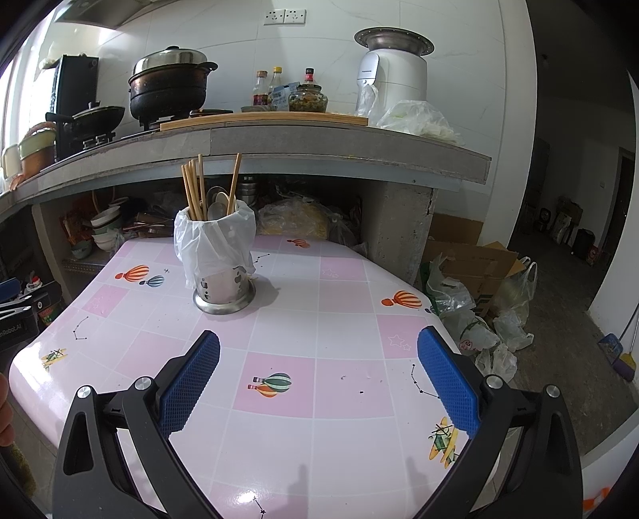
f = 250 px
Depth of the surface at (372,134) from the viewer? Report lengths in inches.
16.0 inches, roughly.
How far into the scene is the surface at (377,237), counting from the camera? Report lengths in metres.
0.583 metres, roughly.
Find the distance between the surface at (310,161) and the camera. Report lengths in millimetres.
Around 465 millimetres.
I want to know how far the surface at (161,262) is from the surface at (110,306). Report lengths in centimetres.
Around 17.0 centimetres.
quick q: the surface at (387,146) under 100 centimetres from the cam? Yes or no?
Yes.
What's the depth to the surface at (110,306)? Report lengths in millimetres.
Approximately 353 millimetres.
